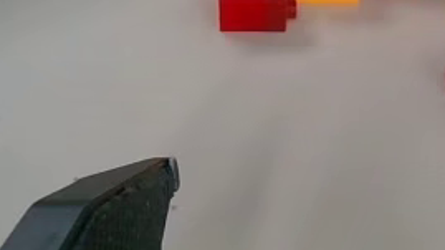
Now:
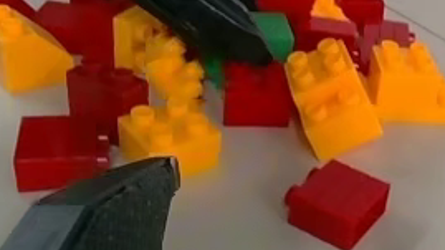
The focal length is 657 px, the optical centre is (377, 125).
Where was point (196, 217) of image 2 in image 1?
[362, 80]
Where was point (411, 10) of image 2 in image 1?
out of view
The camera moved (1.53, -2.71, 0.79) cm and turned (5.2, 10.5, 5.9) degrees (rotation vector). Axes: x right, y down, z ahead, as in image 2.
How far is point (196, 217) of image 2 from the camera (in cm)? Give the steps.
In image 1: (362, 80)
Lens distortion: small
Without the rotation = (362, 80) rotated by (-5.2, -10.5, -5.9) degrees = (238, 148)
Shift in y = 148 - 217 = -69 px
Pixels from centre = 148 - 125 = 23 px
Depth = (focal length × move down - pixels from centre × move ahead) / shift = (657 × (-2.71) - 23 × 0.79) / (-69) = (-1780.47 - 18.17) / (-69) = -1798.64 / (-69) = 26.1 cm
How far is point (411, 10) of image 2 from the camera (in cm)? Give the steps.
In image 1: out of view, so can't triangulate
Depth ≈ 46.4 cm
